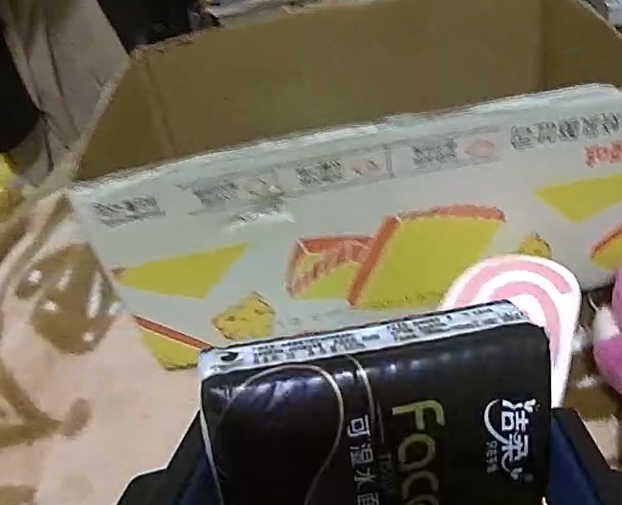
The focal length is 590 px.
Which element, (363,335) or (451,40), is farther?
(451,40)

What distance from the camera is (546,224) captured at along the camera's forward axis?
0.237 meters

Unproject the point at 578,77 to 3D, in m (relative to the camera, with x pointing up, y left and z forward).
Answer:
(0.096, -0.142, 0.286)

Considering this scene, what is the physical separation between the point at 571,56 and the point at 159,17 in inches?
38.88

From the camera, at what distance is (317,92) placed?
0.341m

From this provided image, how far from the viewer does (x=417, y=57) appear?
32.8 centimetres

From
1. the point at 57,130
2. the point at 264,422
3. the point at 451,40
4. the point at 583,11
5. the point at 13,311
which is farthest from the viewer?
the point at 57,130

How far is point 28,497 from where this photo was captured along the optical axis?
0.849ft

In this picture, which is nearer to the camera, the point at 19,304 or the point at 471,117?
the point at 471,117

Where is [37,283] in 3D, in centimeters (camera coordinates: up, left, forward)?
(-2.0, 19.1, 38.1)

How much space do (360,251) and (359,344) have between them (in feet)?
0.447

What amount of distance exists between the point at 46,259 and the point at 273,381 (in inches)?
13.91

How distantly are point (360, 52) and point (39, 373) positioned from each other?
265 mm

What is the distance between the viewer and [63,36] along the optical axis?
0.955m

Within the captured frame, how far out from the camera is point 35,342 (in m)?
0.337

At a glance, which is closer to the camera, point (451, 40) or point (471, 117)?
point (471, 117)

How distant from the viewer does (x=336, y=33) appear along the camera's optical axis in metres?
0.318

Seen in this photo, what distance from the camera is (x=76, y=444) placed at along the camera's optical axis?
272 millimetres

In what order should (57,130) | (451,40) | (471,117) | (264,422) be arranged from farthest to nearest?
(57,130) > (451,40) > (471,117) > (264,422)

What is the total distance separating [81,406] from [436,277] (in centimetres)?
19.3

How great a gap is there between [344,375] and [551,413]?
0.042 metres

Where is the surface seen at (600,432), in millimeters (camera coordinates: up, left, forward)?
(-77, -121, 220)

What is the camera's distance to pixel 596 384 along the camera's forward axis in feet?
0.775
